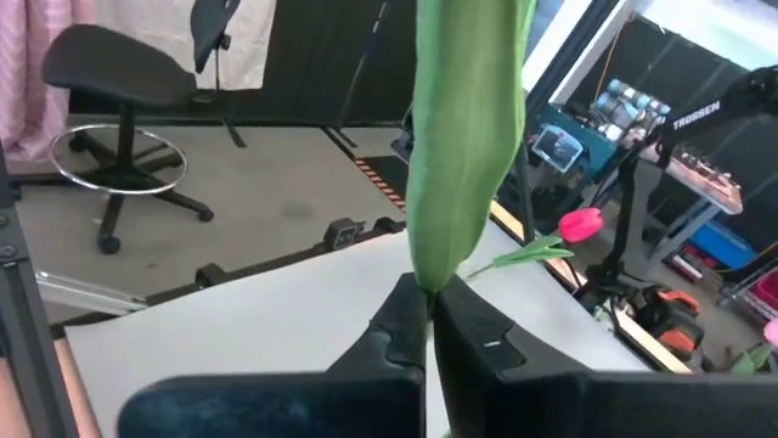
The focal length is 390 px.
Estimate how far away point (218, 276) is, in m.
0.543
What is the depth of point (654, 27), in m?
4.072
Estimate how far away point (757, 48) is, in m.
3.620
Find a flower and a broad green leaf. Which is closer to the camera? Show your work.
Flower: at (581, 223), depth ≈ 44.0 cm
Broad green leaf: at (471, 32), depth ≈ 8.2 cm
Depths: 8.2 < 44.0
Closer to the camera: broad green leaf
